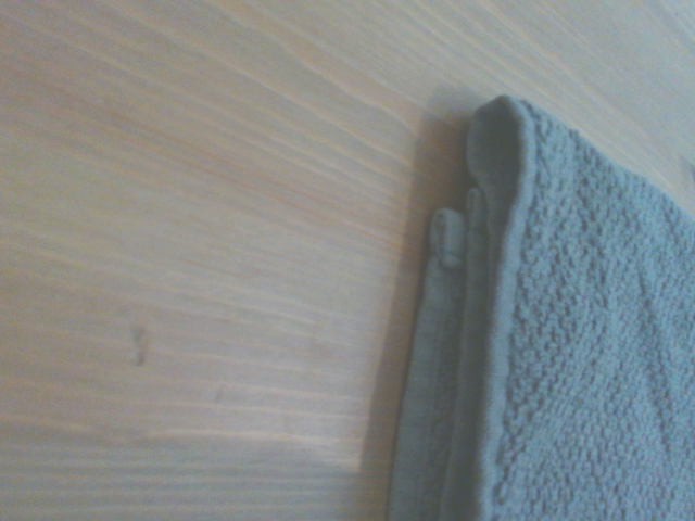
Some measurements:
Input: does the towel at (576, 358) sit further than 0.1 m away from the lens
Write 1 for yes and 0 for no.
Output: 1
